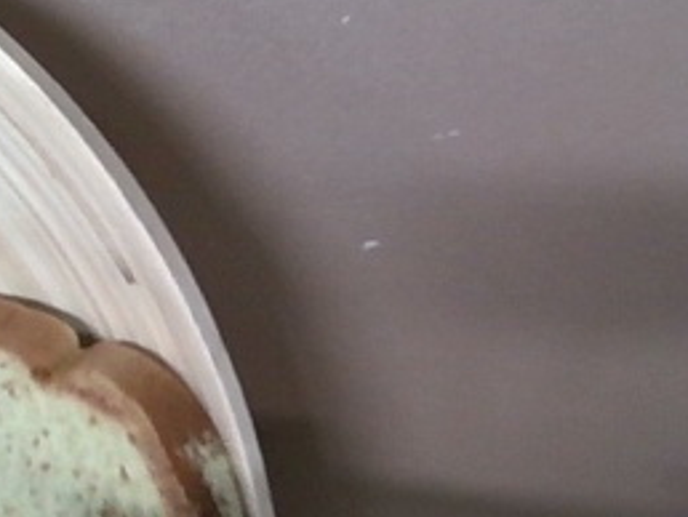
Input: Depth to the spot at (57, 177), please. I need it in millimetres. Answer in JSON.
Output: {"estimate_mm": 191}
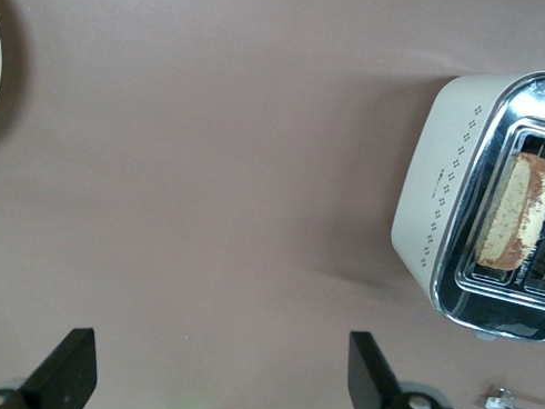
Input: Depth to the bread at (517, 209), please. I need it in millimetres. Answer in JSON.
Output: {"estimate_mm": 361}
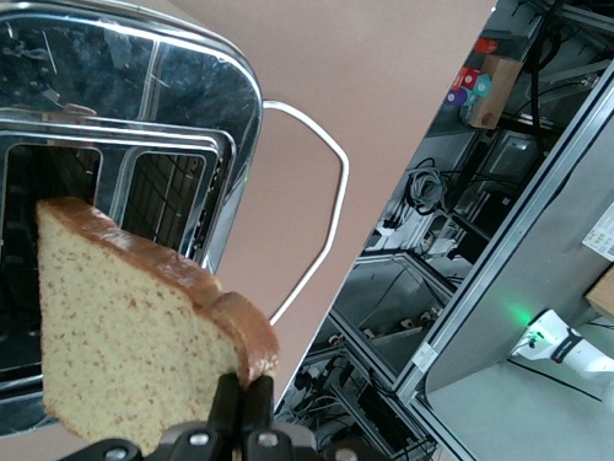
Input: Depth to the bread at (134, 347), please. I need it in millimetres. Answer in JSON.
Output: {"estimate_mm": 182}
